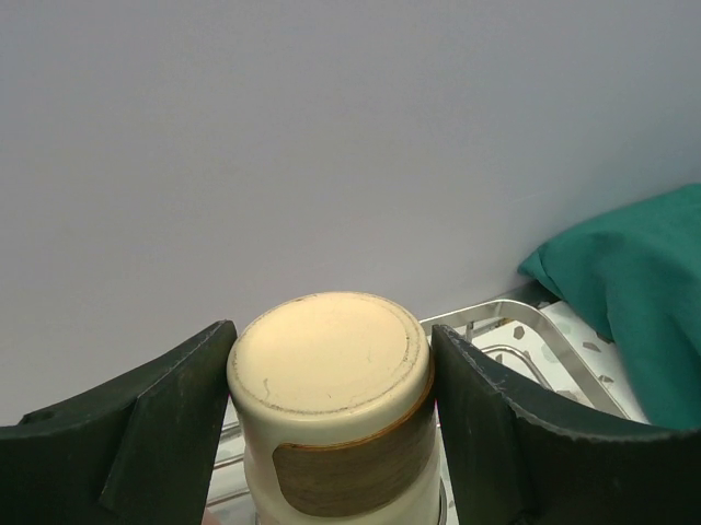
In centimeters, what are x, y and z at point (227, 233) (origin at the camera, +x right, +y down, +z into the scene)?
(-7.0, -1.8, 23.0)

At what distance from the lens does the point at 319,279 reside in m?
0.281

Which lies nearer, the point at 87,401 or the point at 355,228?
the point at 87,401

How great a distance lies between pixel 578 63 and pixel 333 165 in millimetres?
172

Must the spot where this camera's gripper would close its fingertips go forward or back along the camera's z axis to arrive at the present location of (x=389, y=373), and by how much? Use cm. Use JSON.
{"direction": "back", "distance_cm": 2.9}

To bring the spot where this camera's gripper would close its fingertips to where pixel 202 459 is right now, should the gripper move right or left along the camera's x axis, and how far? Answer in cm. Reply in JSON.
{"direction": "left", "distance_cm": 3.5}

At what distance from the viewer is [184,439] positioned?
10.5 centimetres

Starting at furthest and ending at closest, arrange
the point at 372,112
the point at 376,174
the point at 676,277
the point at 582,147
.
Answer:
the point at 582,147
the point at 676,277
the point at 376,174
the point at 372,112

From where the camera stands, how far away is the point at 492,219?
12.51 inches

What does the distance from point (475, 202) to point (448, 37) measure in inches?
4.51

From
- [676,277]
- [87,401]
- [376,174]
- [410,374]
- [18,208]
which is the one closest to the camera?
[87,401]

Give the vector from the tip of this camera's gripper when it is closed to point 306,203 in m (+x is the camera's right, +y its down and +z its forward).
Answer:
(-0.021, -0.059, 0.092)

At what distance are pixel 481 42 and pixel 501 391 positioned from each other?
0.206m

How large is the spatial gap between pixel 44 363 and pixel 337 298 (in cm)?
18.4

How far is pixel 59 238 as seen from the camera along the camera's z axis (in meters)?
0.193

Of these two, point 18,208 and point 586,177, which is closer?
point 18,208

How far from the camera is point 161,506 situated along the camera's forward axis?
0.307ft

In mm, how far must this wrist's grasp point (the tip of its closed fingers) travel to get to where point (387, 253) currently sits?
152

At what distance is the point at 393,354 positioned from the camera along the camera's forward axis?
0.414 feet

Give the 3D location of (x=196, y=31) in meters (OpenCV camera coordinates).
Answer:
(-0.065, -0.095, 0.171)

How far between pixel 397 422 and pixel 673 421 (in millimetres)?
256

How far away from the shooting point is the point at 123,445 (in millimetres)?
77

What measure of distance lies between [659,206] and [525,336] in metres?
0.148

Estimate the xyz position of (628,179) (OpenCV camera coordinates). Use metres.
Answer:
(0.228, -0.073, 0.356)

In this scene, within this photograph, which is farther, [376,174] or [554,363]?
[554,363]

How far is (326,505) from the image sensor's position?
119 millimetres

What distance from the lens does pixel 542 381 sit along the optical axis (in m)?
0.309
